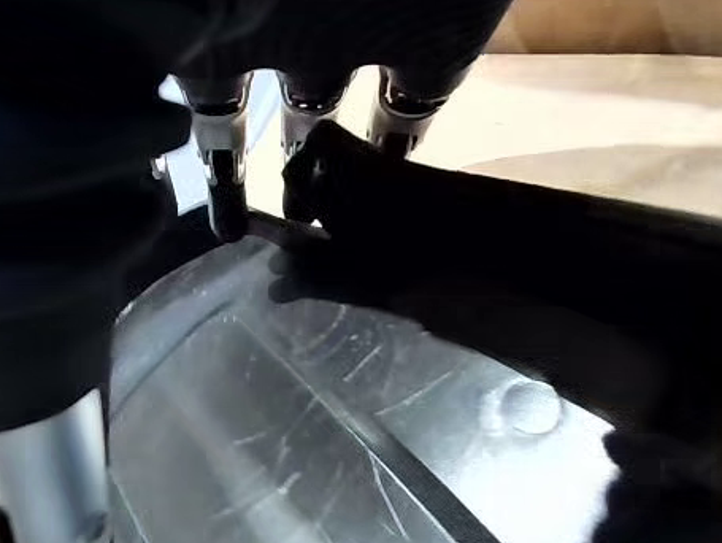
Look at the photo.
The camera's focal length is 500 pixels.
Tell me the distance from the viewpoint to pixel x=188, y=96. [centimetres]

12.2 centimetres

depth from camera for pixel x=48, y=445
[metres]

0.058 metres

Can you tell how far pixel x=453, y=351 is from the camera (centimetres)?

12.5 centimetres

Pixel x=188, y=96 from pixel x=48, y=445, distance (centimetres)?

9.1 centimetres

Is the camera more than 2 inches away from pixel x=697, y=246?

Yes

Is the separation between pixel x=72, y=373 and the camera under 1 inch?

No

